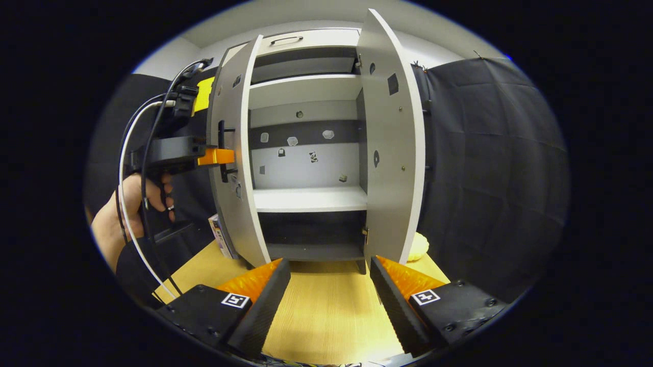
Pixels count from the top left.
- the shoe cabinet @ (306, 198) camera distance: 51cm
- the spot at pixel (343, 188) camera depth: 62cm
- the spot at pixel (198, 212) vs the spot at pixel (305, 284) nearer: The spot at pixel (305, 284)
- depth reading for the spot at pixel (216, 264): 51cm
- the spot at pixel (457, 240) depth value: 66cm
